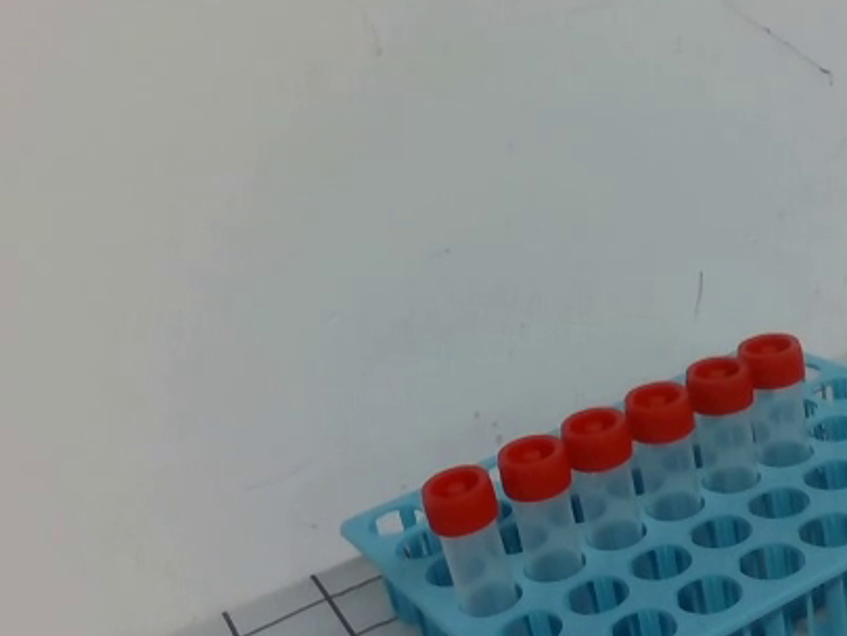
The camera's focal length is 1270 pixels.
Please estimate the real-world length of the test tube at pixel x=459, y=494, taking its longest visible dimension.
[1] 6.4 cm
[2] 11.7 cm
[3] 3.5 cm
1
Can you estimate how wide the test tube at pixel x=459, y=494 actually is? (Unit: centimeters)
2.3 cm.
